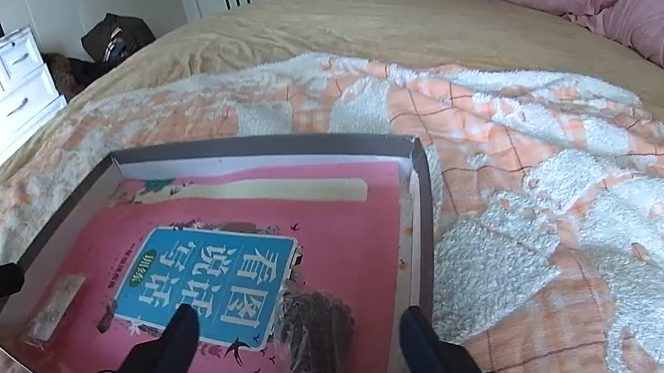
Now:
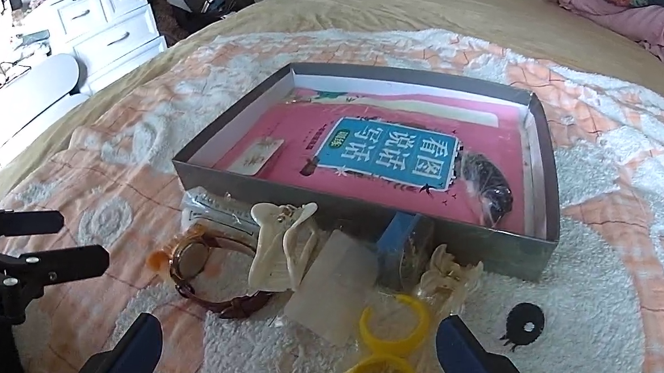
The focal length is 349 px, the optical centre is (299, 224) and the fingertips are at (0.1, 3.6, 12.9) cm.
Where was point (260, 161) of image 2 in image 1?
[55, 318]
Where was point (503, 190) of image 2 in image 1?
out of view
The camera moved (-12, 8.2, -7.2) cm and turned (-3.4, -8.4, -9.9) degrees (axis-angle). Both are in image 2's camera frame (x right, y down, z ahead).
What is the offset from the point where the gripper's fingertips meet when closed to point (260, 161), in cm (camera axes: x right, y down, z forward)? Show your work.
In image 1: (55, 318)
Lens distortion: too large to triangulate
Estimated depth ~ 30.3 cm
Right of the camera = (x - centre x) * depth / focal length = (260 - 299) * 30.3 / 349 = -3.4 cm
Down from the camera = (y - centre y) * depth / focal length = (161 - 224) * 30.3 / 349 = -5.5 cm
Offset = (right, down, depth) - fingertips = (-3.4, -5.5, 30.3) - (0.1, 3.6, 12.9) = (-3.5, -9.1, 17.4) cm
Between the fingers? no
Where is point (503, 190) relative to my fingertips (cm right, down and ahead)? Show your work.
In image 1: out of view, so can't triangulate
Estimated depth ~ 20.6 cm
Right of the camera ~ 13.8 cm
Down from the camera ~ -2.3 cm
Offset = (right, down, depth) - fingertips = (13.8, -2.3, 20.6) - (0.1, 3.6, 12.9) = (13.7, -5.9, 7.7) cm
Between the fingers? no
